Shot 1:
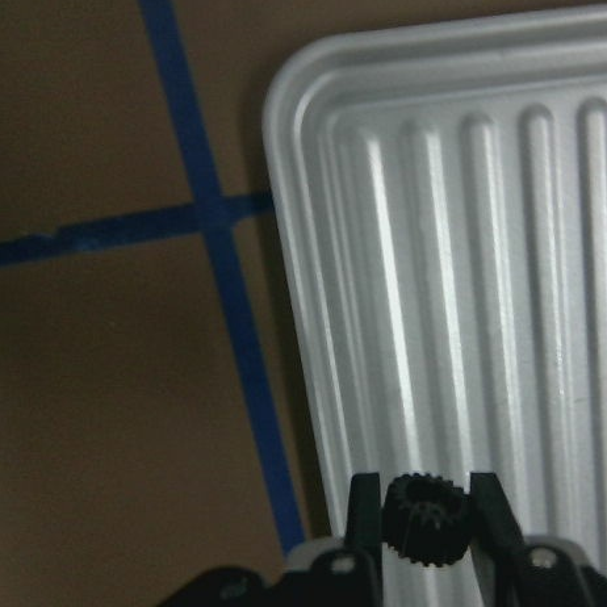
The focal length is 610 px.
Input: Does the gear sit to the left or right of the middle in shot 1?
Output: Right
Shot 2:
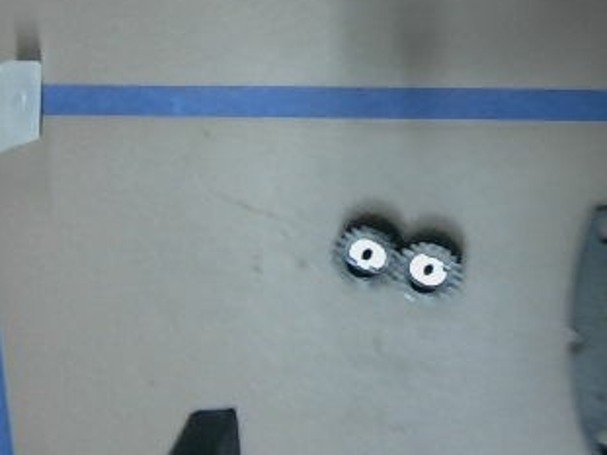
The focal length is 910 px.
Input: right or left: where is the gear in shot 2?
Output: Right
